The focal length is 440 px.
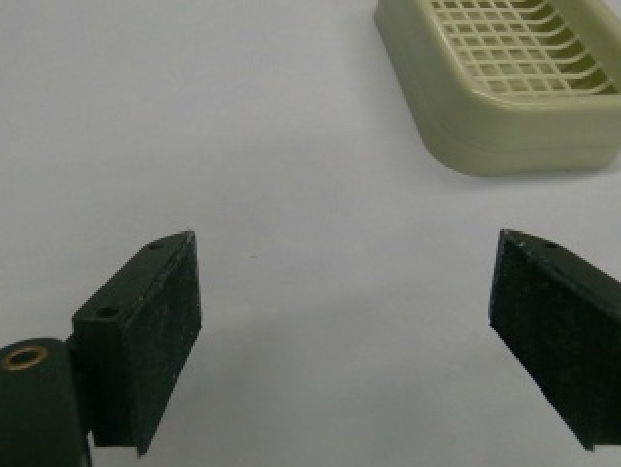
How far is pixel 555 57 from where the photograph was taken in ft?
0.654

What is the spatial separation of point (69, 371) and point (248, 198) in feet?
0.338

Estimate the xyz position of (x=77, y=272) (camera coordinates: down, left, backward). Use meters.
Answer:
(0.012, 0.074, -0.136)

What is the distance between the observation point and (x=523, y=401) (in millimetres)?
126

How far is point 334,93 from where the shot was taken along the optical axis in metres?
0.192

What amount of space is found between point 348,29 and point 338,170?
0.309 ft

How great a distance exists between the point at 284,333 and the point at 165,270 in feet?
0.194

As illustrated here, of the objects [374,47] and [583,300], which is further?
[374,47]

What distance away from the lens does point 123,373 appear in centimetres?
6.5

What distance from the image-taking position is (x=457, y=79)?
154mm

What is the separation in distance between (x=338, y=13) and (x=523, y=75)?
0.099 meters

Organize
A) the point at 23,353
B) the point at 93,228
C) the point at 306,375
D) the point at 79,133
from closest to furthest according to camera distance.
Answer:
the point at 23,353, the point at 306,375, the point at 93,228, the point at 79,133

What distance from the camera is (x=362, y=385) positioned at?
4.90 inches

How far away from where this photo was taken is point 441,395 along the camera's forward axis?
0.410 feet

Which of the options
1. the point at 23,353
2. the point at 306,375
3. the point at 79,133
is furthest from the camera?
the point at 79,133

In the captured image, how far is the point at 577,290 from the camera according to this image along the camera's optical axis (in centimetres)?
7.5

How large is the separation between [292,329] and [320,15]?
16.9cm

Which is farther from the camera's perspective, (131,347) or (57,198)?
(57,198)

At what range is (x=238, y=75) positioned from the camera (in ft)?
0.634

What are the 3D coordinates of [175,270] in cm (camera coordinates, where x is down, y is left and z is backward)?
(0.7, 2.6, -8.3)

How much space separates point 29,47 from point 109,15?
4.0 cm

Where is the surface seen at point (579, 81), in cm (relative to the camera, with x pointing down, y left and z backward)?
(-6.4, -11.4, -18.6)

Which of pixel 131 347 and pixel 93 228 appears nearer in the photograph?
pixel 131 347
